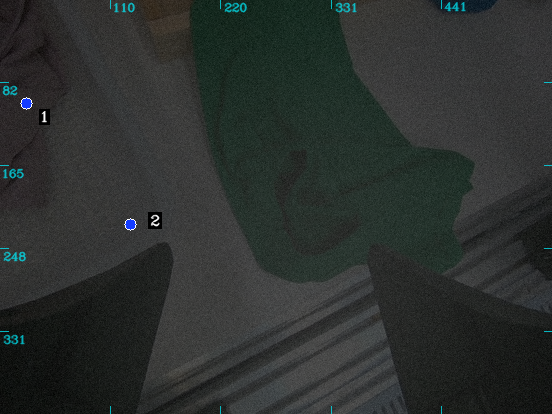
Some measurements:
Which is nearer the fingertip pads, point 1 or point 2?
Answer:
point 2
